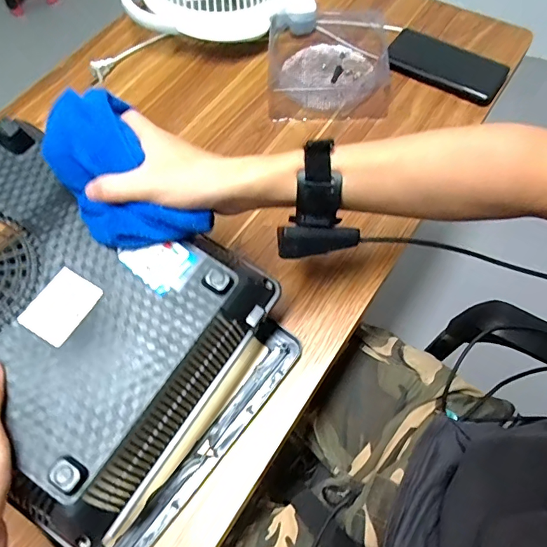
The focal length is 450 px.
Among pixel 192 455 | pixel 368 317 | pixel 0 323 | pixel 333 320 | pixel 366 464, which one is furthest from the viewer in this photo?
pixel 368 317

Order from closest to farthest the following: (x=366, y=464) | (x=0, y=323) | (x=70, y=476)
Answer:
(x=70, y=476) < (x=0, y=323) < (x=366, y=464)

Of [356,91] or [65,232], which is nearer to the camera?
[65,232]

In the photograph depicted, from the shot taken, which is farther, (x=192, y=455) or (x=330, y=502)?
(x=330, y=502)

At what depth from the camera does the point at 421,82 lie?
25.31 inches

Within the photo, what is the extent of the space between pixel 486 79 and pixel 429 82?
11.1 cm

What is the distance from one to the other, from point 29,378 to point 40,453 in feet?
0.186

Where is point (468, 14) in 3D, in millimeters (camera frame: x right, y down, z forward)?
(321, -425, 722)

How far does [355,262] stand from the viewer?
504 mm

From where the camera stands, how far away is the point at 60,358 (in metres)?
0.356

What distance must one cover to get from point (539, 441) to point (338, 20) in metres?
0.659

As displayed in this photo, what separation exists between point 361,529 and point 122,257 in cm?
40.9

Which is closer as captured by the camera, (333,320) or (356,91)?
(333,320)

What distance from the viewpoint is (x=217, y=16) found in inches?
25.28

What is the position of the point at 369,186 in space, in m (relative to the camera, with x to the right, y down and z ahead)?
(0.076, -0.069, 0.353)

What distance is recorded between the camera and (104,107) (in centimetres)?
37.7

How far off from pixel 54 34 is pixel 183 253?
232.8 cm

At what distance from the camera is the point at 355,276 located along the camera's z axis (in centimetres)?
50.4

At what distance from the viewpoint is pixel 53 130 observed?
376mm

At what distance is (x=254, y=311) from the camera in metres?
0.405

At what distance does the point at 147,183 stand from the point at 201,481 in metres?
0.276

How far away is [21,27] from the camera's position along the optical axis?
2.114 m

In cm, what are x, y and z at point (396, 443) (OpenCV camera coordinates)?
(16.2, 22.4, 59.0)
